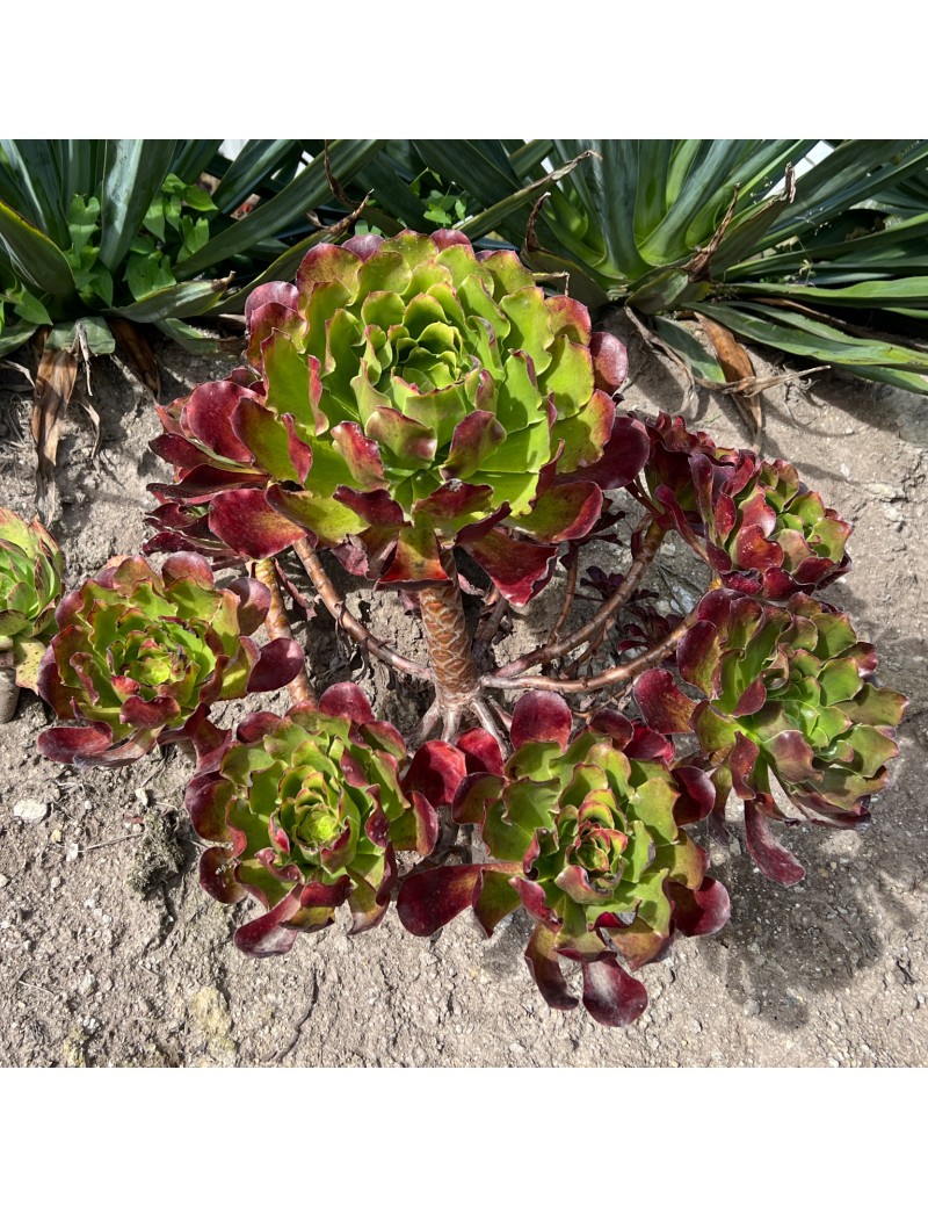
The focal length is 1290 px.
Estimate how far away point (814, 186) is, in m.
1.045
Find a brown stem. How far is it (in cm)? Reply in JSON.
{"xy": [606, 674], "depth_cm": 70.5}
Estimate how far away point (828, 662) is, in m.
0.615
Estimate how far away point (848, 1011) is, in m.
0.792
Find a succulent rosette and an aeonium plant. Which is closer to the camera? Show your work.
Succulent rosette: at (403, 420), depth ≈ 53.4 cm
Aeonium plant: at (564, 725), depth ≈ 60.2 cm
Compare the depths: 53.4 < 60.2
Closer: succulent rosette
